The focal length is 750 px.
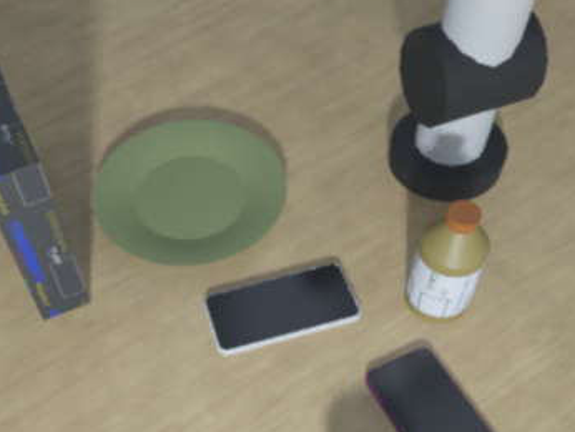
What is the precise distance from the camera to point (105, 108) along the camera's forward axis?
99.5 centimetres

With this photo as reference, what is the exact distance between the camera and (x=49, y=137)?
96.1cm

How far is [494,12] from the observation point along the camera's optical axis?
2.408 ft

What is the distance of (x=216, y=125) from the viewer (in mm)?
950

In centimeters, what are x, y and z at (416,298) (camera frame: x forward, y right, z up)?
(77.4, 13.0, -8.5)

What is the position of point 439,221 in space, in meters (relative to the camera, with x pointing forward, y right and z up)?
(0.726, 0.141, -0.008)

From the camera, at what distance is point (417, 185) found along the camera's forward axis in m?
0.886

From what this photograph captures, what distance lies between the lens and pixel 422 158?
2.923 feet

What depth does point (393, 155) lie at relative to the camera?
904 mm

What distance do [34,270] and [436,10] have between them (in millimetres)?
696

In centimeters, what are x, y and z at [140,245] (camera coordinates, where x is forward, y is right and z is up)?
(83.1, -16.6, -3.3)

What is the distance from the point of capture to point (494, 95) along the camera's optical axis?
798 millimetres

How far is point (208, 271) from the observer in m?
0.826
